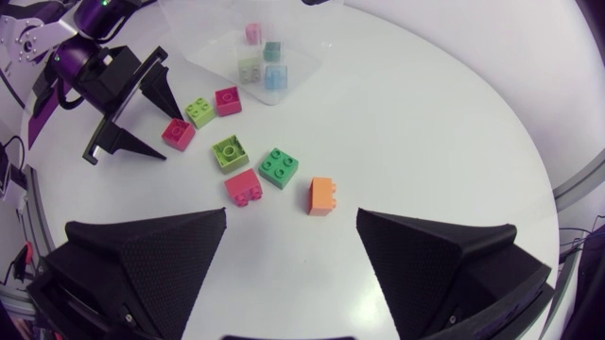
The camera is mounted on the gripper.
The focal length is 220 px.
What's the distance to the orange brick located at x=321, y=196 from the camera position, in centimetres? 20.0 centimeters
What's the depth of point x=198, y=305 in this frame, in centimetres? 16.8 centimeters
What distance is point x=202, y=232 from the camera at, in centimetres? 7.7 centimeters
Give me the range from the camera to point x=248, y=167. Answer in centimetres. 24.5 centimeters
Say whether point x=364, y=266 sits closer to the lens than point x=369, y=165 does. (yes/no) Yes
